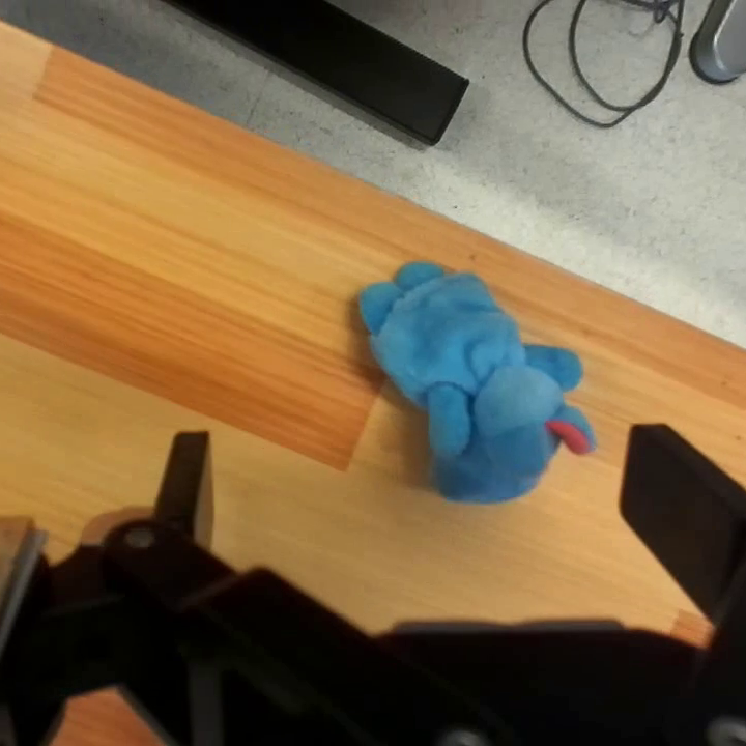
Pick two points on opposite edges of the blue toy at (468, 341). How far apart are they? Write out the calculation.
Real size: about 6.7 cm
Edge pixels: (432, 263), (536, 484)
Size in pixels = sqrt((536 - 432)^2 + (484 - 263)^2) = 244 px
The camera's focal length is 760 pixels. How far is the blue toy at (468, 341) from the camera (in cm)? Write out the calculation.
Distance = focal length * real size / size in pixels = 760 * 6.7 / 244 = 20.9 cm
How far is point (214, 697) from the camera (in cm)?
9.6
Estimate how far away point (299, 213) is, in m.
0.212
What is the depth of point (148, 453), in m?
0.214
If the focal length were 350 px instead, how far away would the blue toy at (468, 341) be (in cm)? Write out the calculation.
Distance = focal length * real size / size in pixels = 350 * 6.7 / 244 = 9.6 cm
